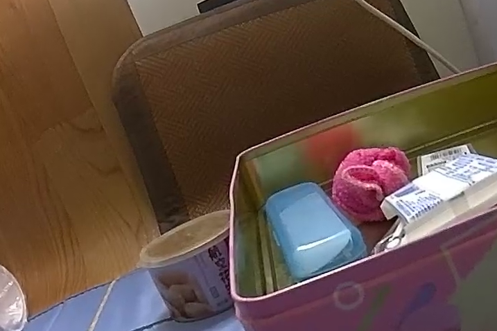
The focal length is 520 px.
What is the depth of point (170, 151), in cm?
57.6
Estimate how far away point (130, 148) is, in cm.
59.4
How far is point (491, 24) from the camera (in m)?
0.610
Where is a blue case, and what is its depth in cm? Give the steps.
Pixel: (311, 229)
Opposite edges: (276, 242), (343, 215)
Size in pixels = sqrt((343 - 276)^2 + (242 - 215)^2) = 72 px
True size: about 5.0 cm
Depth = focal length * true size / size in pixels = 520 * 5.0 / 72 = 36.1 cm
